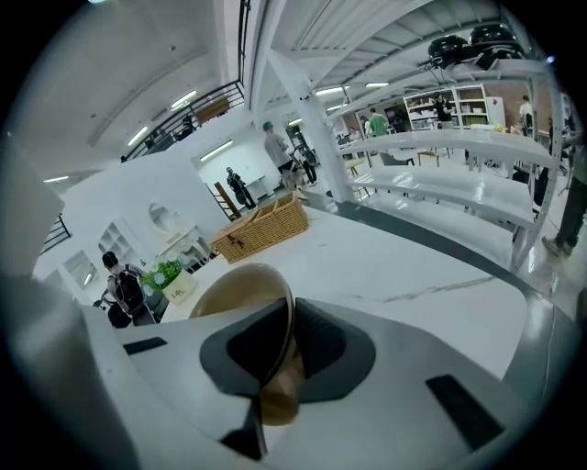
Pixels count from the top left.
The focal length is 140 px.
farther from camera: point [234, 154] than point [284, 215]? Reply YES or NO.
YES
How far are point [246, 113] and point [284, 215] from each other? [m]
4.42
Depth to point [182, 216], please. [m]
2.18
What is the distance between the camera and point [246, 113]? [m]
3.04
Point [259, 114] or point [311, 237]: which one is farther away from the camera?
point [259, 114]
